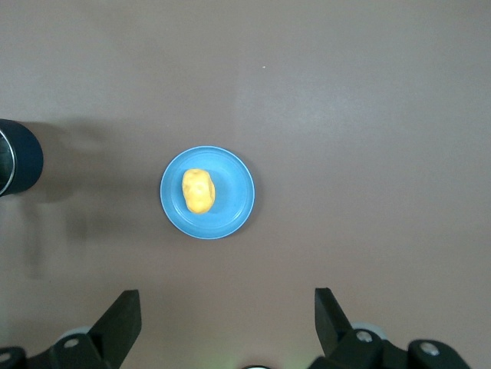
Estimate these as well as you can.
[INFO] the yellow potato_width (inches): 2.4
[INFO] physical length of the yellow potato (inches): 3.6
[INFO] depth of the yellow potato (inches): 23.0
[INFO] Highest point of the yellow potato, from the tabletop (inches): 2.4
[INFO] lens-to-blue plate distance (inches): 25.2
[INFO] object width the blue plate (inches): 7.9
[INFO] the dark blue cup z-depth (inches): 22.7
